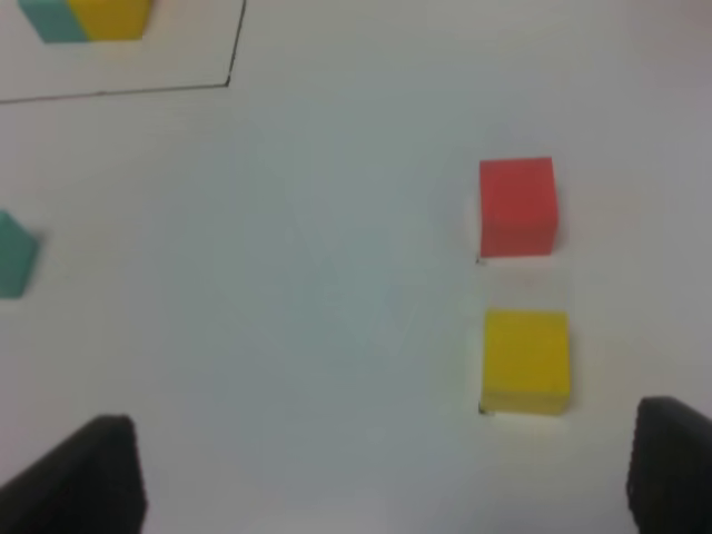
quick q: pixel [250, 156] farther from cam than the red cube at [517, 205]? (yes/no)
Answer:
yes
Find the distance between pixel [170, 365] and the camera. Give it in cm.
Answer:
39.2 cm, roughly.
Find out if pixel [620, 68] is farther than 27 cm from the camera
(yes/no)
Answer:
yes
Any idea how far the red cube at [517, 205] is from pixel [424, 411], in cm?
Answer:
The distance is about 12.1 cm.
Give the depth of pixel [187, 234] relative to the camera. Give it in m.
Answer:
Approximately 0.435 m.
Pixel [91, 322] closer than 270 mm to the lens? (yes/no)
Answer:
no
